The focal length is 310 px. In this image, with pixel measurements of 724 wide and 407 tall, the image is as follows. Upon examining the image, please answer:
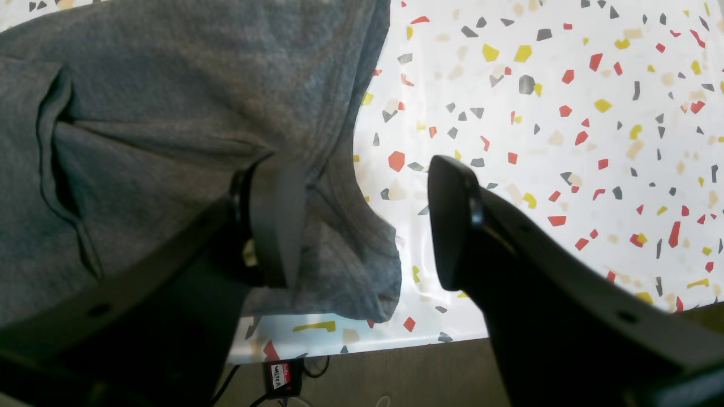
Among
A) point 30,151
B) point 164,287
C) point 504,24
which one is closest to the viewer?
point 164,287

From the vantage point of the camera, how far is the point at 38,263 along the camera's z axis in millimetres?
184

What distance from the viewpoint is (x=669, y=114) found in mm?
239

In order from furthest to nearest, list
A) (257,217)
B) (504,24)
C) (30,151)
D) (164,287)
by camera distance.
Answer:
(504,24), (30,151), (257,217), (164,287)

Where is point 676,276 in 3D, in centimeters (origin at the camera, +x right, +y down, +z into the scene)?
(25.0, 5.8, 24.3)

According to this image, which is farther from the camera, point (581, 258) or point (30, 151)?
point (581, 258)

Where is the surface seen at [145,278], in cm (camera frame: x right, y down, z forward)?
(-4.4, 1.5, 6.2)

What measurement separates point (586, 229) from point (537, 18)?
0.532ft

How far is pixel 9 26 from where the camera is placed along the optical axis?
195 millimetres

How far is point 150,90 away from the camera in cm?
19.5

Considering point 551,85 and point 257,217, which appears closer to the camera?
point 257,217

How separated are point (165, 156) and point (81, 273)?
86 millimetres

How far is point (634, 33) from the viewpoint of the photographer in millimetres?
233

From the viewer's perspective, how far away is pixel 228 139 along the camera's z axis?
19.7cm

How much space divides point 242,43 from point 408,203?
15.3cm

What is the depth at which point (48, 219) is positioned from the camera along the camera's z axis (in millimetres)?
181

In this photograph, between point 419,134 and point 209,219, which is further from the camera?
point 419,134

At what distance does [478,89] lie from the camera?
8.89 inches

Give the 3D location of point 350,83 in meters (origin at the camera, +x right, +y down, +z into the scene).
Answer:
(-0.008, -0.079, 0.204)

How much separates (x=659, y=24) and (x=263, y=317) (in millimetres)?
367

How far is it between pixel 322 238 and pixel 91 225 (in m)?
0.144

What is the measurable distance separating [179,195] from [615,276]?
0.317m

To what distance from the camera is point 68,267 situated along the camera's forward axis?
0.607ft
